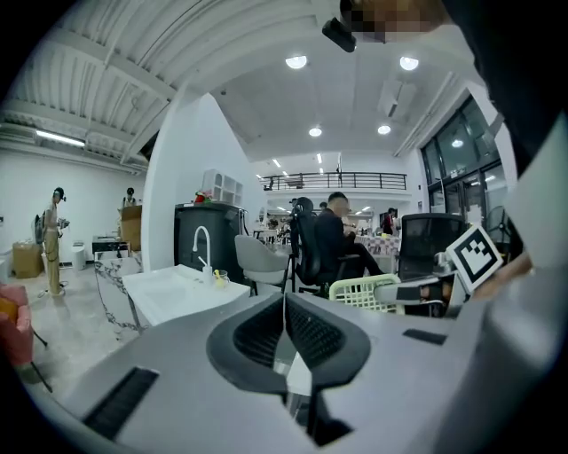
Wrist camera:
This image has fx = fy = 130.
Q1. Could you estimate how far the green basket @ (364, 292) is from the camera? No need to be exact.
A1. It's about 0.2 meters away.

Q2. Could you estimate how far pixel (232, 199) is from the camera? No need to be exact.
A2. It's about 2.9 meters away.

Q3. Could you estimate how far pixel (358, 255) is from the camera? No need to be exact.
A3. It's about 1.1 meters away.

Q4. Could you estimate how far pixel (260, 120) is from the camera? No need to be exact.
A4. It's about 5.0 meters away.

